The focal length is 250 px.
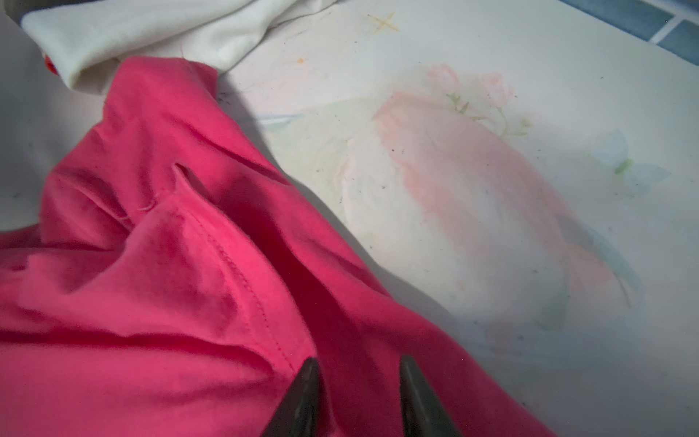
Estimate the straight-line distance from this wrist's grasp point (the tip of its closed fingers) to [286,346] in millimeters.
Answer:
29

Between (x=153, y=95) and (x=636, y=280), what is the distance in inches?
11.38

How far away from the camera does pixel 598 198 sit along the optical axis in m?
0.150

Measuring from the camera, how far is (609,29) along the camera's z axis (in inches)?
7.76

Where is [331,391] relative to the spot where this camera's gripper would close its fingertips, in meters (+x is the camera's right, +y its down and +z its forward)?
(-0.008, 0.010, 0.003)

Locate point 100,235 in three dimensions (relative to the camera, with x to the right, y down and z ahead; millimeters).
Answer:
(-126, 3, 122)

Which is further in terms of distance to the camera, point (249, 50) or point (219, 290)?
point (249, 50)

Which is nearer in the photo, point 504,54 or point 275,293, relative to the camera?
point 275,293

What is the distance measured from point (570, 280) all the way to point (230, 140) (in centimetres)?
20.4

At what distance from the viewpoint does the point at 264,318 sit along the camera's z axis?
105mm

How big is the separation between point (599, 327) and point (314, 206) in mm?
163

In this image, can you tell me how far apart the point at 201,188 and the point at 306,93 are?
0.096m

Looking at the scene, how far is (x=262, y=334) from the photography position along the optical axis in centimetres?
10.4

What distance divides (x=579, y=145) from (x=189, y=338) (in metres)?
0.246

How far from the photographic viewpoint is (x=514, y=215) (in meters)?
0.146

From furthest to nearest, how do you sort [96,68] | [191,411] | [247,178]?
[96,68] → [247,178] → [191,411]

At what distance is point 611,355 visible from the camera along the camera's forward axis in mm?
123

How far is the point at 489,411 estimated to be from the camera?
102 millimetres

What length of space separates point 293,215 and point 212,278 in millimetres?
47

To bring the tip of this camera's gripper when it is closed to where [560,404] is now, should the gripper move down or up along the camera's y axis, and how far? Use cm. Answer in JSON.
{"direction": "down", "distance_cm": 2.8}

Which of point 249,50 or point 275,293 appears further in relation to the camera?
point 249,50

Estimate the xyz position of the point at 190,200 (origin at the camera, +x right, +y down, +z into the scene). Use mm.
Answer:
(-78, -12, 117)

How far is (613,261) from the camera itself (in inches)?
5.42

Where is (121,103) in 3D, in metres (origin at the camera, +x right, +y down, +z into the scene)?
(-0.137, -0.068, 0.144)

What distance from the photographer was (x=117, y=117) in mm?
144

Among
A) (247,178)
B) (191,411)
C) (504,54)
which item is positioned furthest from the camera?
(504,54)

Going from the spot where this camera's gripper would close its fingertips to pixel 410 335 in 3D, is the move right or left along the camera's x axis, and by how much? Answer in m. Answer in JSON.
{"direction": "right", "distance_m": 0.026}
